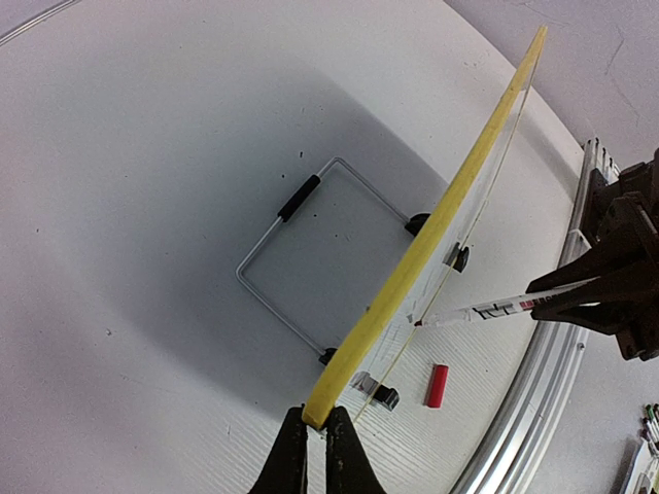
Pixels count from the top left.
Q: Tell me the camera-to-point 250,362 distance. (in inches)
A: Approx. 10.1 inches
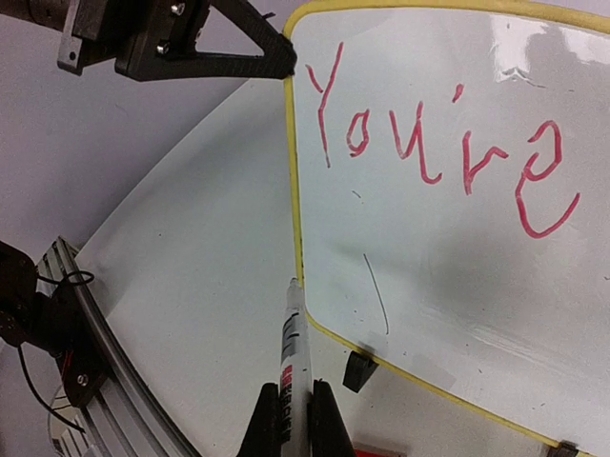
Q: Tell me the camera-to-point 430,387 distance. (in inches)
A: Approx. 7.3 inches
